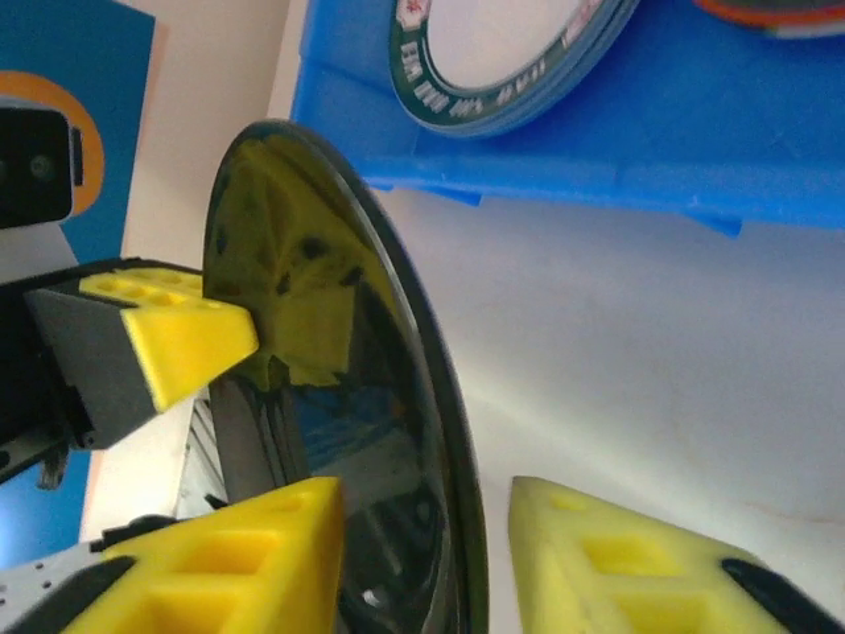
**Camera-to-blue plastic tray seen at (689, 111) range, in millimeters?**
224 millimeters.

